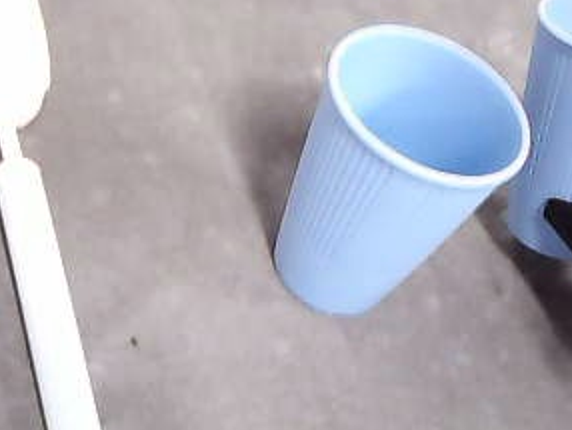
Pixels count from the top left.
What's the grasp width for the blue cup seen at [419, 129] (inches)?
2.9 inches

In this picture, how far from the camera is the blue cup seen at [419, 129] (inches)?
15.5 inches

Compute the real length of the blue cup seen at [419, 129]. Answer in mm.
119 millimeters

